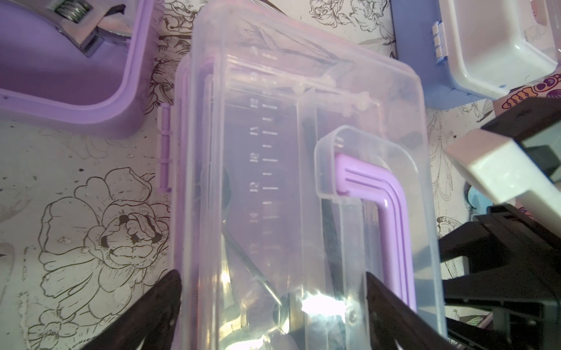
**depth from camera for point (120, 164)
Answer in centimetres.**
~16.4 centimetres

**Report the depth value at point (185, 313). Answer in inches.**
~3.6 inches

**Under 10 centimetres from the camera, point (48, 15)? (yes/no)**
No

